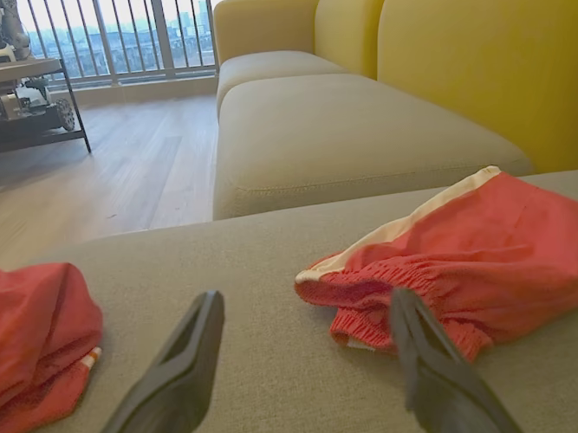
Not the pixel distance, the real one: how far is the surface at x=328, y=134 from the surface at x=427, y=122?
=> roughly 21.3cm
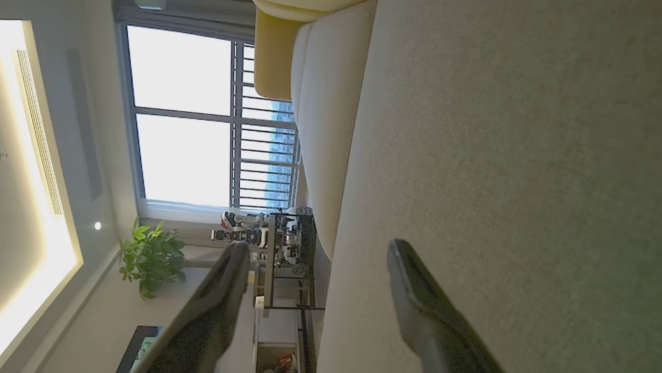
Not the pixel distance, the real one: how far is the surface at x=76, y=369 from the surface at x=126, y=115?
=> roughly 222.0cm
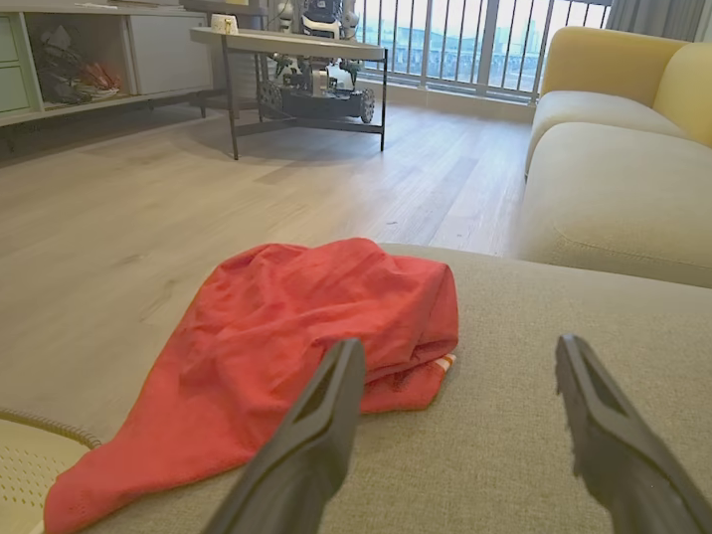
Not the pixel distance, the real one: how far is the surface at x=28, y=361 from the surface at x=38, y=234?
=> roughly 56.3cm
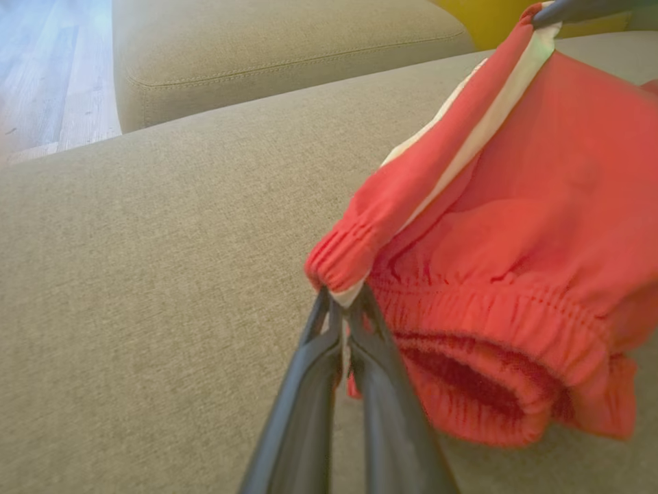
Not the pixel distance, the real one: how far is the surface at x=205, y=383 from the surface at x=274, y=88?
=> roughly 43.6cm
